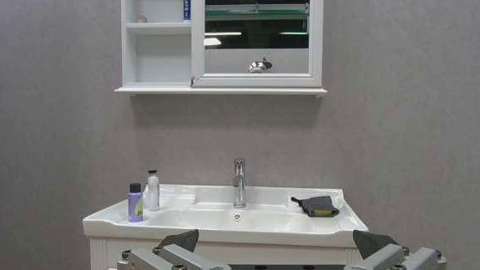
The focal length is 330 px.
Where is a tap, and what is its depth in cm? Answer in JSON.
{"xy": [240, 204], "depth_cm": 127.7}
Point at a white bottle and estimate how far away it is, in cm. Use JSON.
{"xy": [152, 196], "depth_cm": 118.8}
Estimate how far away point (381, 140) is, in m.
1.297
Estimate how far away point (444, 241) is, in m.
1.313
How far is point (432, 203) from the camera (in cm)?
130.4
